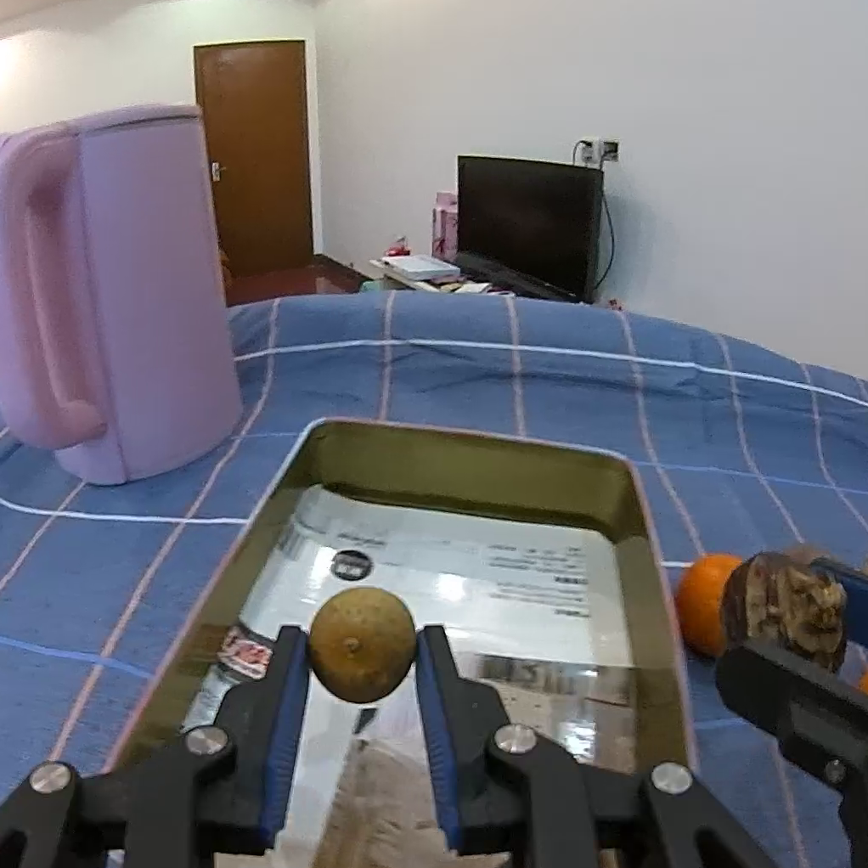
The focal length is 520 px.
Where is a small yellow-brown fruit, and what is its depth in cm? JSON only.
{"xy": [363, 636], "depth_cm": 10.8}
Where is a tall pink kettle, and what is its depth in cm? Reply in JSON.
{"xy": [89, 218], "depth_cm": 19.6}
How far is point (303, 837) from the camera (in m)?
0.13
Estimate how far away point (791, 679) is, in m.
0.07
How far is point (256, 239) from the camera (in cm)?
369.7
